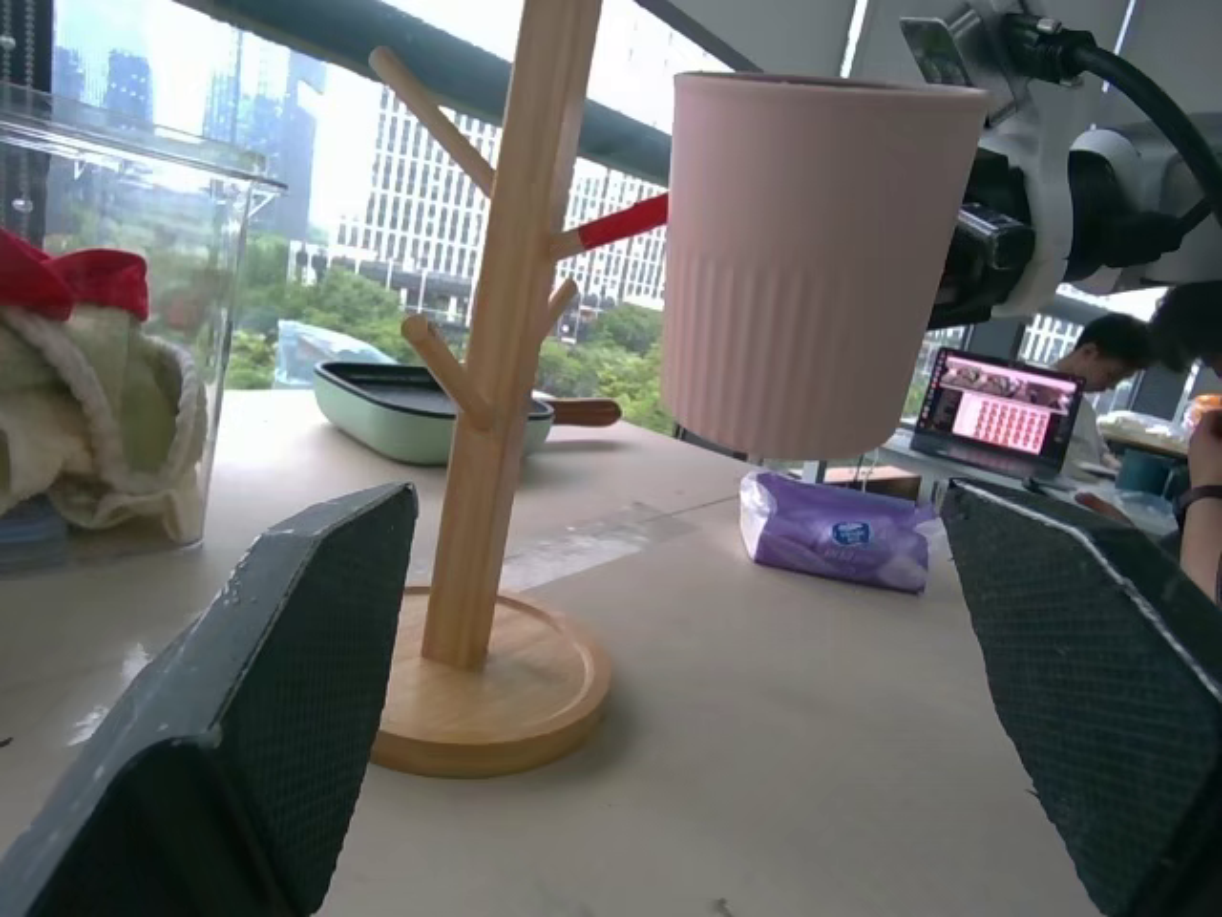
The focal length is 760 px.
With one ping from a sonar on the camera, would it pick up the echo off the mug after the one off the purple packet at (841, 532)?
A: no B: yes
A
In a left-to-right scan of the image, is the purple packet at (841, 532) met before or after the midpoint?
A: before B: after
B
If this photo were flipped upside down, would the mug appear above the purple packet at (841, 532)?
A: no B: yes
A
To group a napkin with the mug, which side of the photo, right or left, should it be placed on?
A: right B: left
A
In the OpenGL convention, where the camera looks down the negative z axis, which object has a z value nearer to zero, the purple packet at (841, 532) or the mug?
A: the mug B: the purple packet
A
